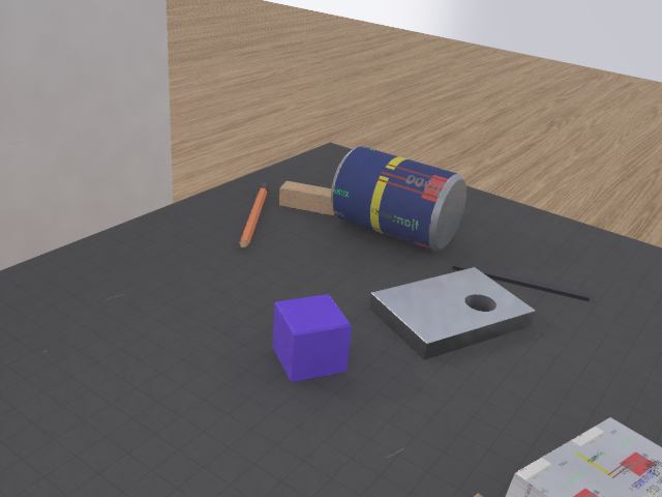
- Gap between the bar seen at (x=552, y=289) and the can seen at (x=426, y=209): 2.0 centimeters
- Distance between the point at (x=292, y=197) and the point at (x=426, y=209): 15.6 centimeters
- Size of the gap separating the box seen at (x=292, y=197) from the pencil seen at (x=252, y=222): 1.5 centimeters
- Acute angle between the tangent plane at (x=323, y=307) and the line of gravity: 90 deg
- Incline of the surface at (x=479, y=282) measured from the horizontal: 0 deg
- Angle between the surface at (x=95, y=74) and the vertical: 0 deg
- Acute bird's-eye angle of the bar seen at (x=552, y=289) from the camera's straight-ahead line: 73 deg
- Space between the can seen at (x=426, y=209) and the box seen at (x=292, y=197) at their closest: 0.8 centimeters
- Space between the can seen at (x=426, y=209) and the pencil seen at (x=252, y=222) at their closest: 7.2 centimeters
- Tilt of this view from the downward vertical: 62 deg
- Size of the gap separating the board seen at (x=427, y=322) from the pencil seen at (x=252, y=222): 13.2 centimeters
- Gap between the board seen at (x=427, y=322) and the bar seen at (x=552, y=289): 1.4 centimeters
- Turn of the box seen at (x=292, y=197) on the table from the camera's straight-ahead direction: 77 deg
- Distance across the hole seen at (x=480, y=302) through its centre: 2.5 centimeters
